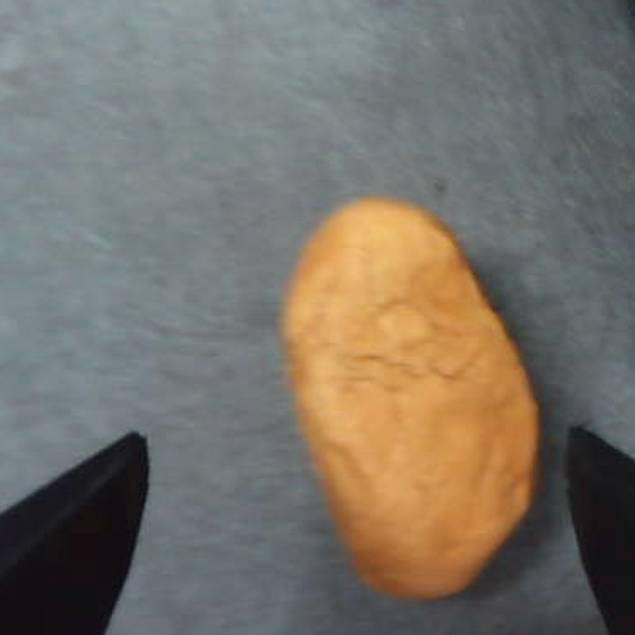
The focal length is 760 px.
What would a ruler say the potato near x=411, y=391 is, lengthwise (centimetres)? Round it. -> Maybe 9 cm.
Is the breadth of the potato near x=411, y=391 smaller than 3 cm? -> nope
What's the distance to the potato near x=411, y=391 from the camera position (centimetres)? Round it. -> About 16 cm.
